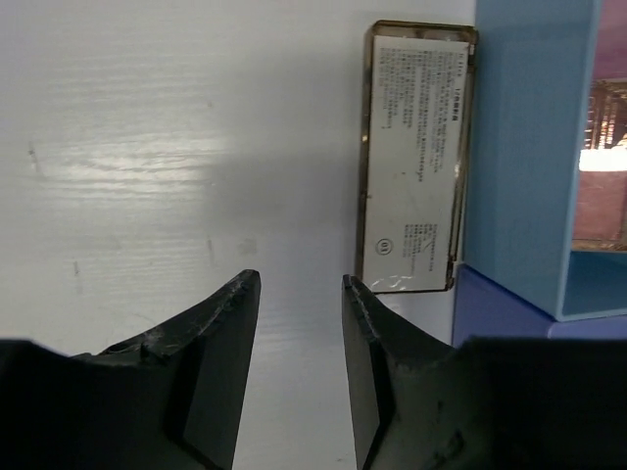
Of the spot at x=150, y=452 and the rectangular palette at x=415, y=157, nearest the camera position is the spot at x=150, y=452.
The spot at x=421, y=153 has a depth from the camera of 7 inches.
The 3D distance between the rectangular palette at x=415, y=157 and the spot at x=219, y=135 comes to 4 inches.
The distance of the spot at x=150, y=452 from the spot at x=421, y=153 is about 6 inches.
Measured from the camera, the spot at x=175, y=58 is 7 inches away.
